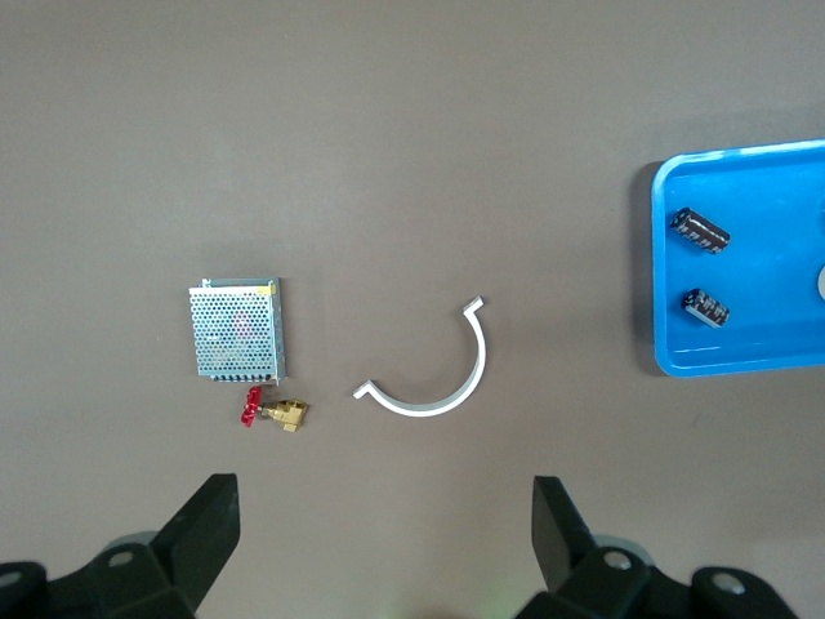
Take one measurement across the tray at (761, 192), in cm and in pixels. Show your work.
True size: about 26.1 cm
Edges: (737, 149), (741, 370)
Apparent size = sqrt((741 - 737)^2 + (370 - 149)^2) = 221 px
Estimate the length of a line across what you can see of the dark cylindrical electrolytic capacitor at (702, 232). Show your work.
True size: about 6.6 cm
Edges: (676, 215), (725, 247)
Apparent size = sqrt((725 - 676)^2 + (247 - 215)^2) = 59 px
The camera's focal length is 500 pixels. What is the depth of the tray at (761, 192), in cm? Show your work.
Distance from the camera = focal length * true size / apparent size = 500 * 26.1 / 221 = 59.0 cm
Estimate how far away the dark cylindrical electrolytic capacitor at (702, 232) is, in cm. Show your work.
Distance from the camera = focal length * true size / apparent size = 500 * 6.6 / 59 = 55.9 cm
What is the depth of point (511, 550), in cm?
68.7
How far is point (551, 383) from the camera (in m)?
0.642
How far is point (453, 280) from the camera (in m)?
0.621
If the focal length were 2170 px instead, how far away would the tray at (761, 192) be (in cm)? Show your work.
Distance from the camera = focal length * true size / apparent size = 2170 * 26.1 / 221 = 256.3 cm
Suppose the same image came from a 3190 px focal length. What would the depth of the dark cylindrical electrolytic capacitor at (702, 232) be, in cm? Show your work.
Distance from the camera = focal length * true size / apparent size = 3190 * 6.6 / 59 = 356.8 cm
